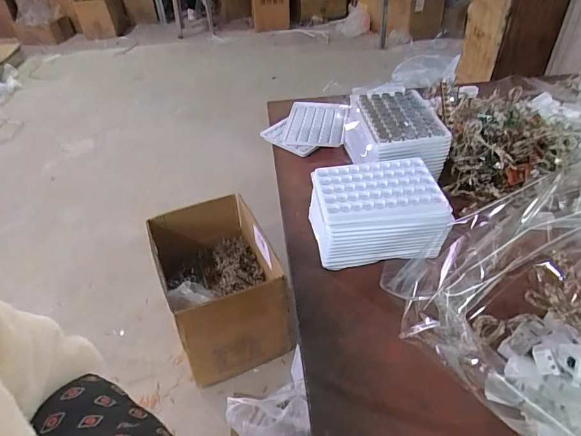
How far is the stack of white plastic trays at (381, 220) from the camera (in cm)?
44.8
